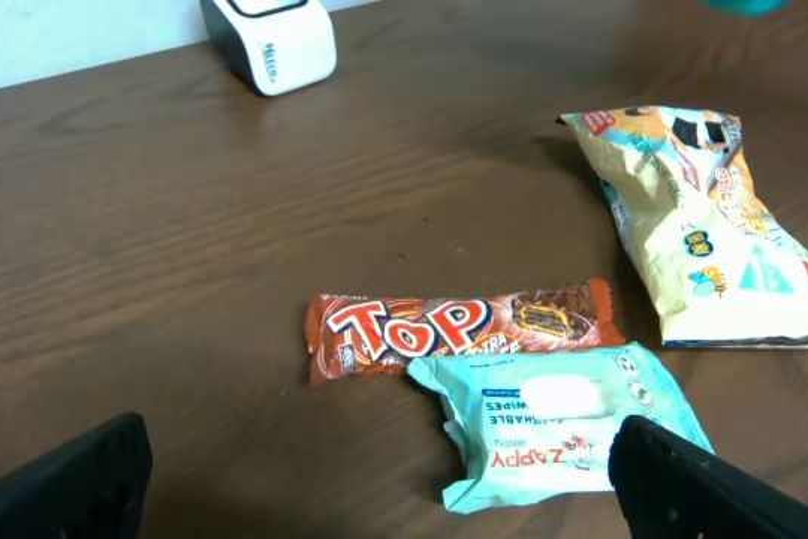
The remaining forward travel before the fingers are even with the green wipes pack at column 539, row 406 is 9.2 centimetres.
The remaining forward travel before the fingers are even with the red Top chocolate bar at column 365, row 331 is 14.6 centimetres.
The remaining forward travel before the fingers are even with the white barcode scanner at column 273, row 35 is 38.8 centimetres.
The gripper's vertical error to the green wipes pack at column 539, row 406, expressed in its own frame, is 7.3 centimetres down.
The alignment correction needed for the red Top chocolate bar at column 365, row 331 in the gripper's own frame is 0.5 centimetres to the left and 7.0 centimetres down.
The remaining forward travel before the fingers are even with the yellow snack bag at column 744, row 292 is 14.3 centimetres.
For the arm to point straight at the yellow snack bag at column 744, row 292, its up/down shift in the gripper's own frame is 4.5 centimetres down.
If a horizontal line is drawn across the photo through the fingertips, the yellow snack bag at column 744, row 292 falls above it.
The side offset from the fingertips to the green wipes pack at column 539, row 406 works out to 7.1 centimetres to the right.
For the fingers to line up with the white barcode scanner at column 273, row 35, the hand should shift 8.9 centimetres to the left.
